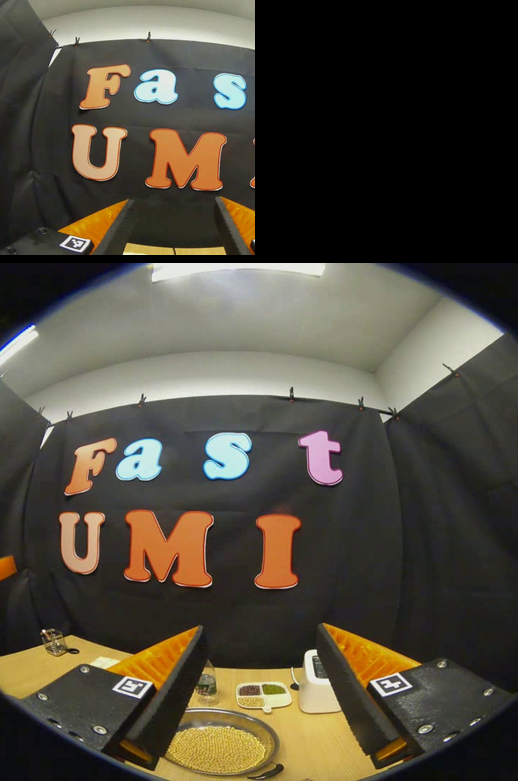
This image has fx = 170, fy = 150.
Need depth of the spot at (248, 89) from the camera. Answer in centimetres. Spell it out.
Seventy-six centimetres
How far back from the lens is the spot at (171, 211)? Answer in centimetres. Spell it out.
Sixty-six centimetres
Report the depth value at the spot at (64, 29). Answer in centimetres. Spell it out.
Two hundred fifty centimetres
Looking at this photo, what's the depth of the spot at (149, 211)? Answer in centimetres. Spell it out.
Sixty-nine centimetres
Distance between the spot at (177, 27) and the spot at (164, 248) please
Answer in centimetres. Spell it out.
Two hundred seventy-seven centimetres
